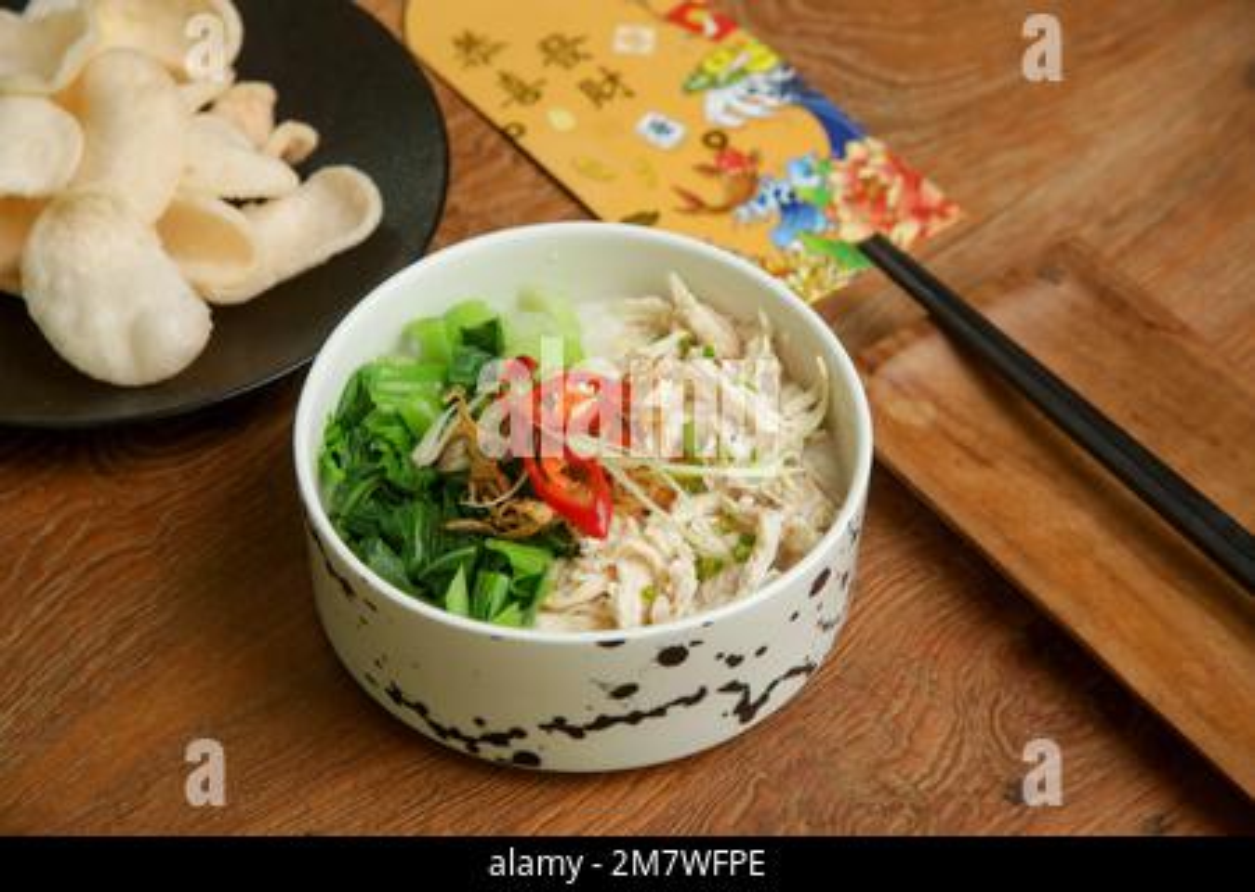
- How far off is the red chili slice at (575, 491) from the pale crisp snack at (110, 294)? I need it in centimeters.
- About 14.4 cm, straight-line.
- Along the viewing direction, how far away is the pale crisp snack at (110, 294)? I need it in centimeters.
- The camera is 71.6 cm from the pale crisp snack at (110, 294).
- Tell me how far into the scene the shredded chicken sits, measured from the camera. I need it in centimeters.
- Around 67.8 cm.
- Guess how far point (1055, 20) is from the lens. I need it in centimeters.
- It's roughly 88.7 cm from the lens.
